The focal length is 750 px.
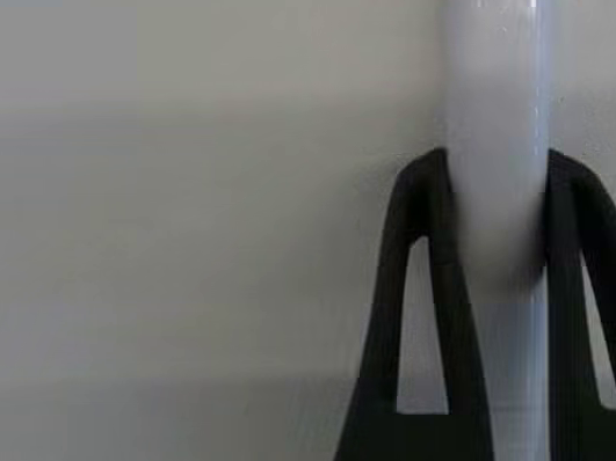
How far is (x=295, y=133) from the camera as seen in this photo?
128 mm

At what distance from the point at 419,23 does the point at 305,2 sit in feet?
0.062

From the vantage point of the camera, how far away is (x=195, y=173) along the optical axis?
132 mm

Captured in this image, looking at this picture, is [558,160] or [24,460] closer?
[558,160]

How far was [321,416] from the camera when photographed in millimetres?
135

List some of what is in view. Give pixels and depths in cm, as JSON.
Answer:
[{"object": "marker", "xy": [499, 16], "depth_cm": 10.7}]

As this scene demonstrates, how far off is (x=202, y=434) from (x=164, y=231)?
37mm

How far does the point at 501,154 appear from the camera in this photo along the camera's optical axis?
109 mm

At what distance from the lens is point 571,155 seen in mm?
120

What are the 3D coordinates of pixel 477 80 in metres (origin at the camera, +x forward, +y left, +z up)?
(0.108, -0.025, 0.022)

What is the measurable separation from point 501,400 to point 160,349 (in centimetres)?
6.0

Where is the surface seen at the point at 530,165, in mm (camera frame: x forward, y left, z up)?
(109, -33, 10)

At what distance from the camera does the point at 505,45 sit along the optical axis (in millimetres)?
107

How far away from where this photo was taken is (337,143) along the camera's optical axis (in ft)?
0.416

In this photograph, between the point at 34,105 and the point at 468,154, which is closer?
the point at 468,154

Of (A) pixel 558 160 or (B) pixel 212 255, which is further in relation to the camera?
(B) pixel 212 255

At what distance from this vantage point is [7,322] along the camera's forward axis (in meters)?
0.143
